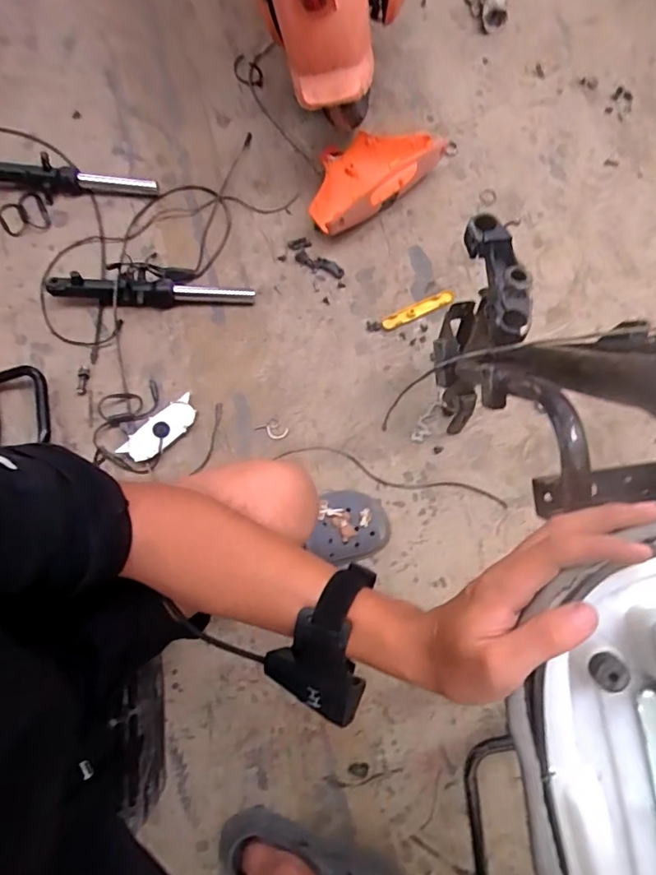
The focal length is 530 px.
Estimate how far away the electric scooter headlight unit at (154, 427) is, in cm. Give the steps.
Edge pixels: (116, 455), (190, 393)
Real size ≈ 16.4 cm
Apparent size = √((190 − 116)² + (455 − 393)²) = 97 px
Depth = focal length × real size / apparent size = 530 × 16.4 / 97 = 89.6 cm
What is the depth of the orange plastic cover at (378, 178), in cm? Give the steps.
Edge pixels: (317, 229), (442, 138)
Real size ≈ 29.7 cm
Apparent size = √((442 − 317)² + (229 − 138)²) = 155 px
Depth = focal length × real size / apparent size = 530 × 29.7 / 155 = 101.6 cm
